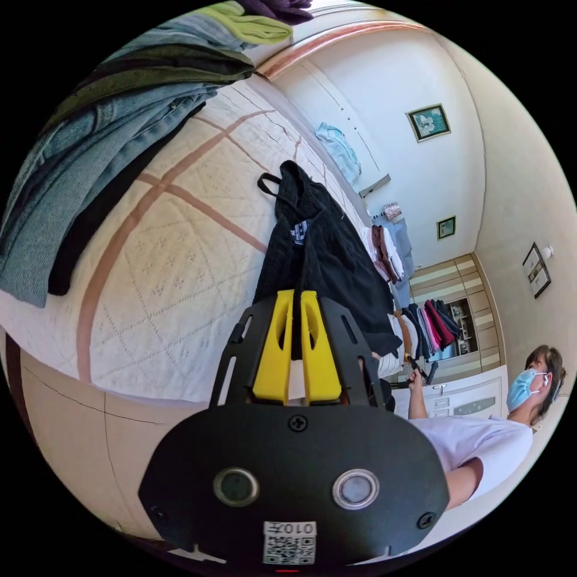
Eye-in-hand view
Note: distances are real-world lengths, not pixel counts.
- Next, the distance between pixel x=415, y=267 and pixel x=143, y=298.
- around 4.67 m
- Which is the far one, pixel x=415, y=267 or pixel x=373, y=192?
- pixel x=415, y=267
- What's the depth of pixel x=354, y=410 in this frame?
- around 0.05 m
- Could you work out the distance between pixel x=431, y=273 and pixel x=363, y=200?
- around 2.88 m
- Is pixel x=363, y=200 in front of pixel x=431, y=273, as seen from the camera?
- yes
